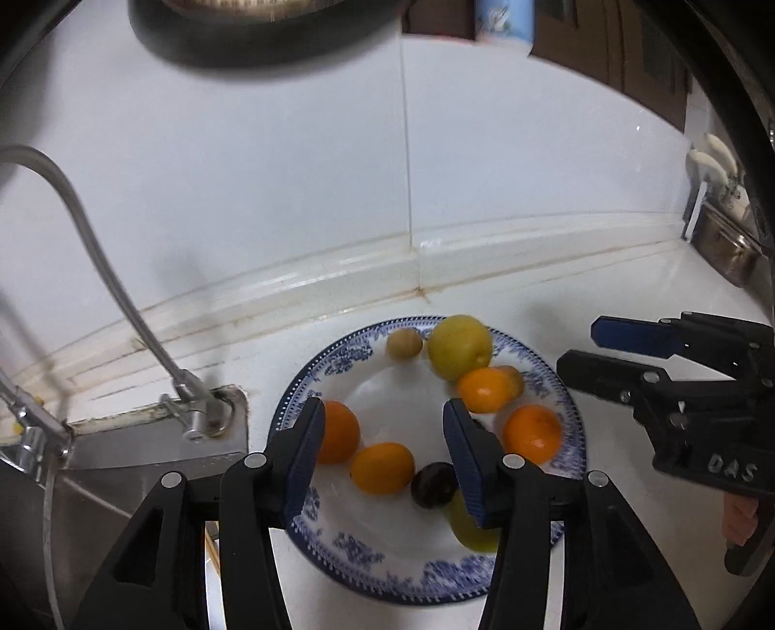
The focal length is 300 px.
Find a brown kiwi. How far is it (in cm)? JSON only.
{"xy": [404, 343], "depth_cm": 23.1}
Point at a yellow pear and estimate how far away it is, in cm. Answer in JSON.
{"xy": [459, 345], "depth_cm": 19.2}
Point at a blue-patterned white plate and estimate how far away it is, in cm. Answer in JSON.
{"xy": [367, 557], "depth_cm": 12.8}
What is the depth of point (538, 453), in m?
0.147
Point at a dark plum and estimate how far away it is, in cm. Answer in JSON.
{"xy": [433, 484], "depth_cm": 14.2}
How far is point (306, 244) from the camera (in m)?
0.244
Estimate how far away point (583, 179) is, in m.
0.270
